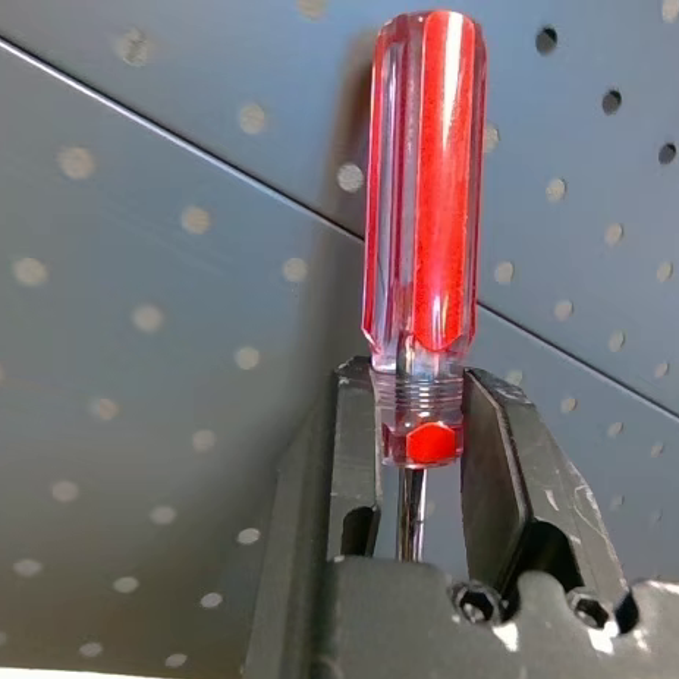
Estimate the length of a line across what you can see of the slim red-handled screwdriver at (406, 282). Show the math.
Real size ≈ 2.3 cm
Edge pixels: (366, 281), (476, 286)
Size in the image = √((476 − 366)² + (286 − 281)²) = 110 px
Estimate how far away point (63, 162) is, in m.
0.118
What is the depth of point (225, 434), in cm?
15.1
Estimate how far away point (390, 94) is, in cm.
11.2
